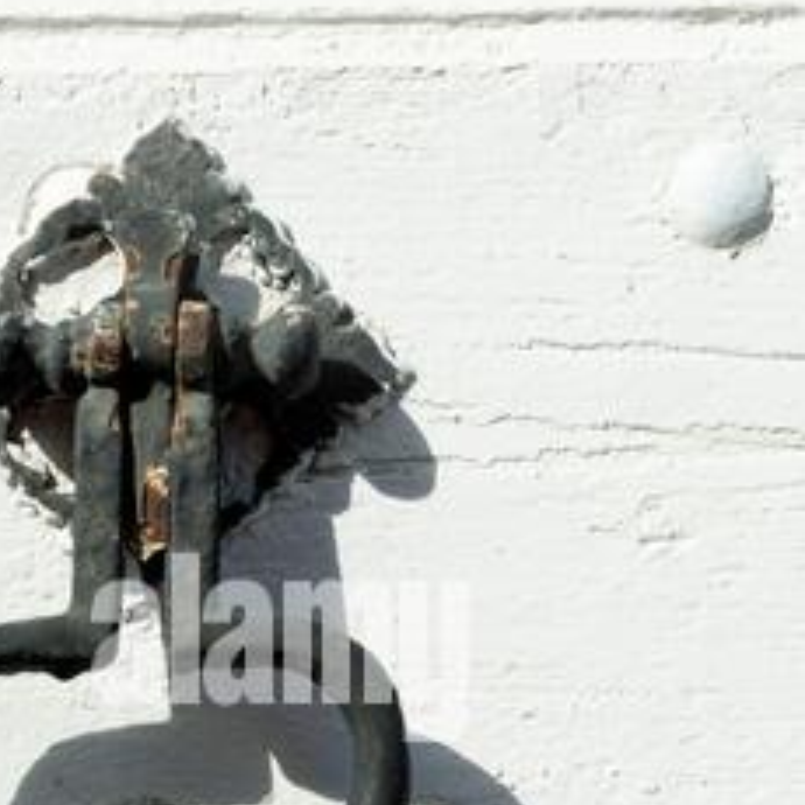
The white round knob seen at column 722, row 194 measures twenty-two millimetres across.
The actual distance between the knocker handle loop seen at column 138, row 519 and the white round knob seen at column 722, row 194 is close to one hundred forty-two millimetres.
